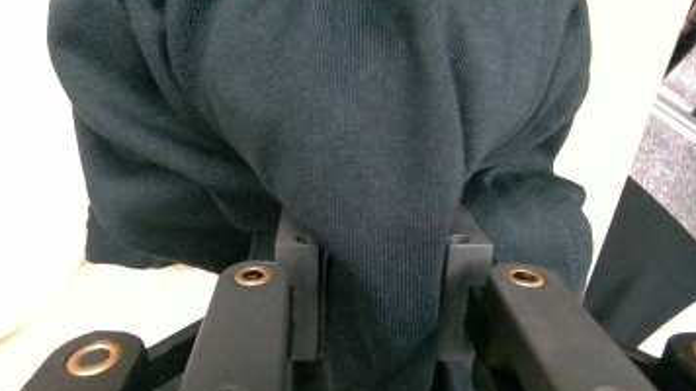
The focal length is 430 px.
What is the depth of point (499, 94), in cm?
8.3
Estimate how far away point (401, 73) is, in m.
0.077
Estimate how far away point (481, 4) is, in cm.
8.0
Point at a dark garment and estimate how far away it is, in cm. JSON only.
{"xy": [358, 102], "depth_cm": 7.7}
